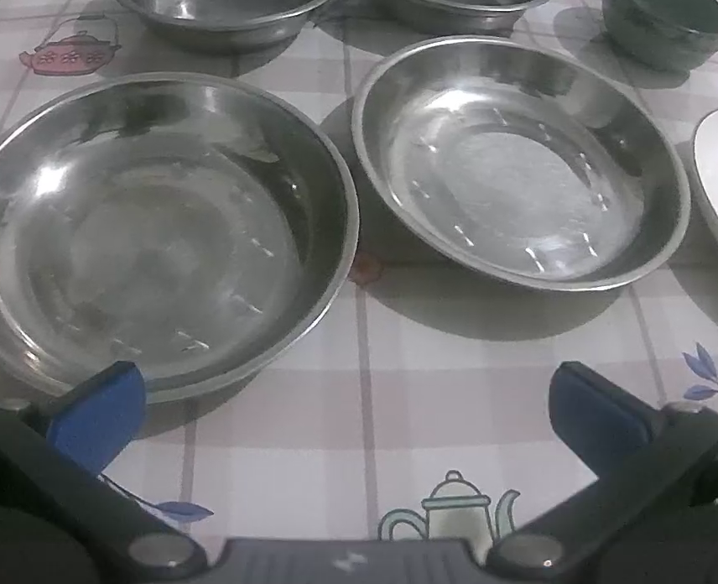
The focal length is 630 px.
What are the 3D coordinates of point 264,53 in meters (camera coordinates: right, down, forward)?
(-0.064, -0.160, 0.398)

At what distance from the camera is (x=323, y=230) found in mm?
298

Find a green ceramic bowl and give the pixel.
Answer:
(663, 13)

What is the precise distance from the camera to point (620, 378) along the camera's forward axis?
11.34 inches

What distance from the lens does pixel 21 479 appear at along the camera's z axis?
7.6cm

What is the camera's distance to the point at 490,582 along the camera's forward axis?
58mm

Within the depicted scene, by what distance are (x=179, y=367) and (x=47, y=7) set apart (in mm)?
343

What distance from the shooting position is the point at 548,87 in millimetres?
381

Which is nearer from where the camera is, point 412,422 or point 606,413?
point 606,413

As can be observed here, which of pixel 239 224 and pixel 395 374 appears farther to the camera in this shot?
pixel 239 224

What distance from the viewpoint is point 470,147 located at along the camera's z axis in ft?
1.20

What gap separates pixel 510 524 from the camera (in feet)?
0.80

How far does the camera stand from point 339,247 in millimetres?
281

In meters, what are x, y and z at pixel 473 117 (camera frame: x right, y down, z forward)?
(0.072, -0.108, 0.377)

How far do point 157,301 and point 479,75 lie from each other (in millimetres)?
247

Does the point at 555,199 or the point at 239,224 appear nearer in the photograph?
the point at 239,224

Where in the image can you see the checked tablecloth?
(425, 404)

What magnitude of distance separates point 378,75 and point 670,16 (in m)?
0.31

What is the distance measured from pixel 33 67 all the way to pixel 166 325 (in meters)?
0.24
